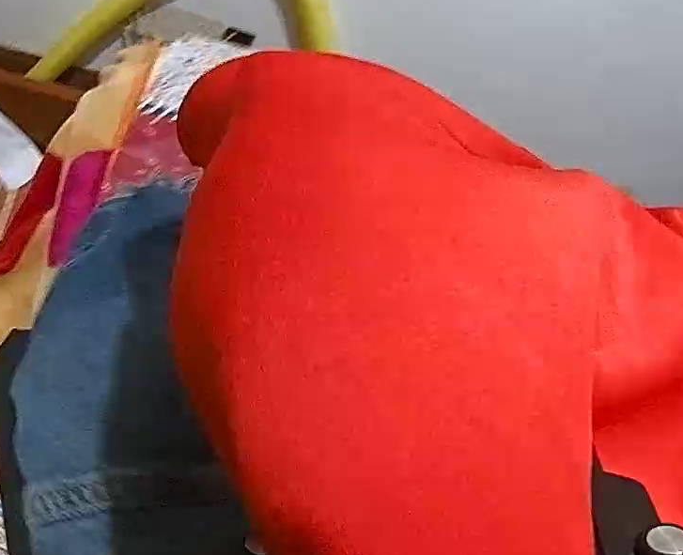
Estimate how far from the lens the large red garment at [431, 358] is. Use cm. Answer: Close to 8.2 centimeters.
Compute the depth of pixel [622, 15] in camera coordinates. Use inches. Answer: Roughly 44.5 inches.
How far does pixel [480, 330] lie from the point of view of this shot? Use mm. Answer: I'd estimate 86 millimeters.
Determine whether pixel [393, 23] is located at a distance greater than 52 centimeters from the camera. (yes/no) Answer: Yes.
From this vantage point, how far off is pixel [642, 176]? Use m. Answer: That's 1.548 meters.
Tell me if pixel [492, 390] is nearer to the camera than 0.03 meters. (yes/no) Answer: No.
